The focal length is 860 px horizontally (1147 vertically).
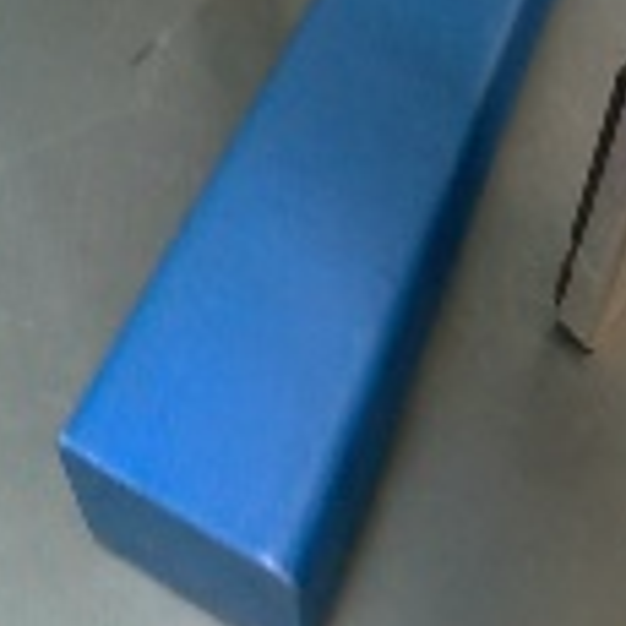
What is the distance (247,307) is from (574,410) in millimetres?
50

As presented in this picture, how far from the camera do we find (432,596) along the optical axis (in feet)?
0.367

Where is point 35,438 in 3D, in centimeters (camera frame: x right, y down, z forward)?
(-4.0, 1.3, 12.5)

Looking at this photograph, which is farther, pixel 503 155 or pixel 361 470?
pixel 503 155

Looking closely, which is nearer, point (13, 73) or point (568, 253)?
point (568, 253)

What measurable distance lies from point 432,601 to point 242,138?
54 mm

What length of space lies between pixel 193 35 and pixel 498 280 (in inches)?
2.78

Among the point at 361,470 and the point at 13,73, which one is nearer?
the point at 361,470

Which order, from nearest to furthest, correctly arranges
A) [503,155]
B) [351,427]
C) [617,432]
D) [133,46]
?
[351,427]
[617,432]
[503,155]
[133,46]

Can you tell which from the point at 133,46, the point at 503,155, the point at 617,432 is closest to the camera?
the point at 617,432

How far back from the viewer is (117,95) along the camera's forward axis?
15.8cm

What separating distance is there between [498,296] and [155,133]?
2.53 inches

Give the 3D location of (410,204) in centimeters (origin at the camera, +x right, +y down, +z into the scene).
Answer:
(1.3, -1.1, 11.5)

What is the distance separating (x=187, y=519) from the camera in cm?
9.6

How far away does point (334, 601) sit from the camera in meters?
0.112

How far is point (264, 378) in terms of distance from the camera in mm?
104

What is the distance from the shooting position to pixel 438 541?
115 millimetres

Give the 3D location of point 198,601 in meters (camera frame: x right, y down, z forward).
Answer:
(-0.015, 0.028, 0.111)

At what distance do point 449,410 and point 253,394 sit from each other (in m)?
0.035

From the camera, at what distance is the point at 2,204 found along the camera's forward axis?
14.6 cm

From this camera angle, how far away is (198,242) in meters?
0.114

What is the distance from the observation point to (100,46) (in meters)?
0.164

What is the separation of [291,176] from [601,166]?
0.139 feet
